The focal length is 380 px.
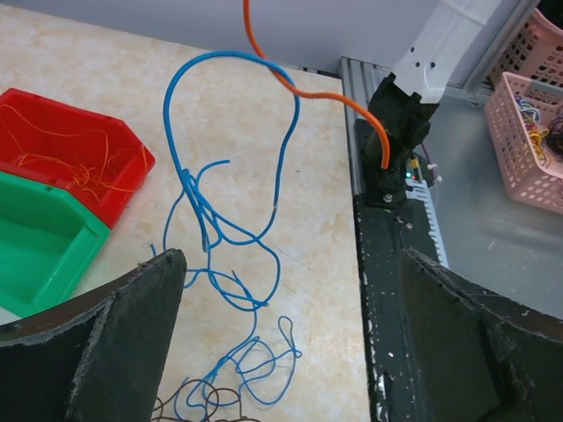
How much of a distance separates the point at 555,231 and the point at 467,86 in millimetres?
392

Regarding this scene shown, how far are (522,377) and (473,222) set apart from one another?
58.5 cm

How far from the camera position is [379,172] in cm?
59.4

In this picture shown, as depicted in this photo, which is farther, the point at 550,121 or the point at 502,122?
the point at 550,121

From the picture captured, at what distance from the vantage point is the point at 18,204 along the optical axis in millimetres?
404

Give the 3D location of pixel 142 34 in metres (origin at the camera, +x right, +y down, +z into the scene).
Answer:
(-0.289, -0.368, 0.794)

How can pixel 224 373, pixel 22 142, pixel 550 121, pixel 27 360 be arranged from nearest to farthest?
pixel 27 360
pixel 224 373
pixel 22 142
pixel 550 121

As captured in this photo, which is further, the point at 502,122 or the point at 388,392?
the point at 502,122

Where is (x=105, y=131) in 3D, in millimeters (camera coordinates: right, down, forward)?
(-216, -98, 469)

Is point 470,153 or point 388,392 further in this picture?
point 470,153

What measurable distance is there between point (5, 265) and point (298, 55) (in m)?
0.659

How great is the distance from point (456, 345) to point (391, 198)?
496mm

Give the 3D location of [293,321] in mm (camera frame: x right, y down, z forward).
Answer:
(14, 127, 438)

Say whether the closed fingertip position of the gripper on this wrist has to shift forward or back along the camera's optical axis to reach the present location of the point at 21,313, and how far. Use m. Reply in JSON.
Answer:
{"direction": "forward", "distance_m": 0.184}

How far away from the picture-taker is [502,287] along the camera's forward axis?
52.5cm

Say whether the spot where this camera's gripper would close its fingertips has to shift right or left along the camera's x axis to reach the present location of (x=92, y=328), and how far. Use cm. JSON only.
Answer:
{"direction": "left", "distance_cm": 4.4}

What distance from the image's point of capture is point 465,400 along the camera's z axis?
92 mm

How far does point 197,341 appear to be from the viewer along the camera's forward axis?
403 mm

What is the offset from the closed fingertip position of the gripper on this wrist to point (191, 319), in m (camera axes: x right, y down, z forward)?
(-0.102, 0.099, 0.266)

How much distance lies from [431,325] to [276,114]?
584 mm

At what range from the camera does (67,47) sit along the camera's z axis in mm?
654

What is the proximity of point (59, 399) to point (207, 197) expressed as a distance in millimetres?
455

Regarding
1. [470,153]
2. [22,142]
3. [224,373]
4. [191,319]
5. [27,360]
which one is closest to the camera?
[27,360]

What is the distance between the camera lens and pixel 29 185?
1.255 feet

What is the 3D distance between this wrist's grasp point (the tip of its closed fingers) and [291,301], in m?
0.316

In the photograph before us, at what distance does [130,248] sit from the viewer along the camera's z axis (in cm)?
45.1

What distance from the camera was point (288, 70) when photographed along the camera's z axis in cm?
75.9
